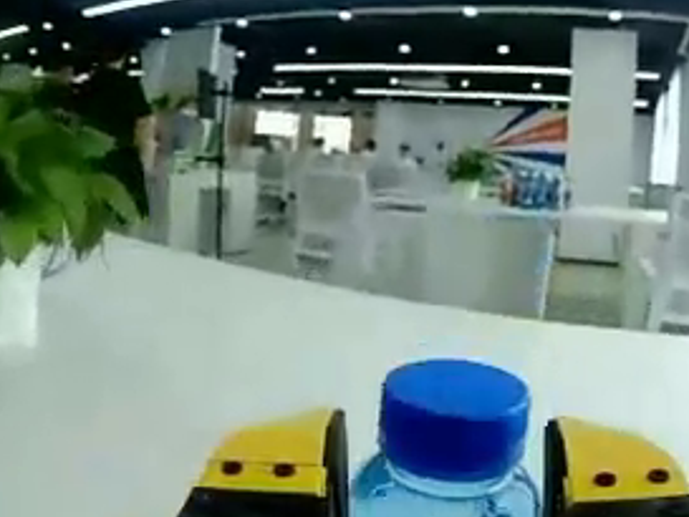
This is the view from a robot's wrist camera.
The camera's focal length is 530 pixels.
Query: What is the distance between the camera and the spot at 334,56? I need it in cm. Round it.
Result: I'd estimate 477 cm.
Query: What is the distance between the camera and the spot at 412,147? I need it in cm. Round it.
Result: I'd estimate 474 cm.
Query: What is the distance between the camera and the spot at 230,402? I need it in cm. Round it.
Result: I'd estimate 54 cm.
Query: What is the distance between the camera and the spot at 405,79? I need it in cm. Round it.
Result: I'd estimate 470 cm.
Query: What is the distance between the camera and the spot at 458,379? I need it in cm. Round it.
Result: I'd estimate 14 cm.
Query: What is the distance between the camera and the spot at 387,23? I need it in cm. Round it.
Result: I'd estimate 464 cm.
